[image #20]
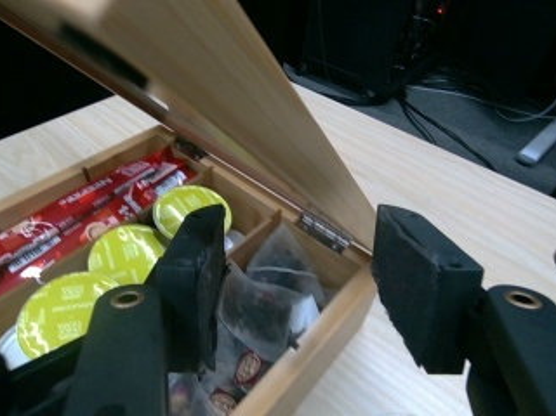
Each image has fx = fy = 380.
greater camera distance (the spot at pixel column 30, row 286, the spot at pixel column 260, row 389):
the spot at pixel column 30, row 286
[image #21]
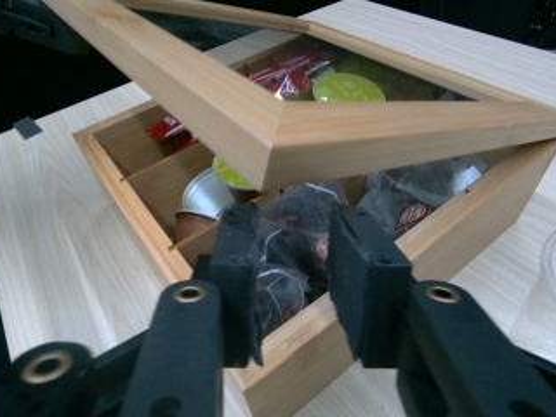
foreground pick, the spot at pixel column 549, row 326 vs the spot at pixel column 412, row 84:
the spot at pixel column 549, row 326
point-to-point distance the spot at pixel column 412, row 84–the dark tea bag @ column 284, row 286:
19.0 cm
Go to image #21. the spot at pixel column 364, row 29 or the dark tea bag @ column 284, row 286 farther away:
the spot at pixel column 364, row 29
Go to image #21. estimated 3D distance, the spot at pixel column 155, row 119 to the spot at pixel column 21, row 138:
22.6 cm
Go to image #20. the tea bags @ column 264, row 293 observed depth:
22.1 cm
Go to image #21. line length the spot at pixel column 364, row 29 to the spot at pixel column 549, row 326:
48.7 cm
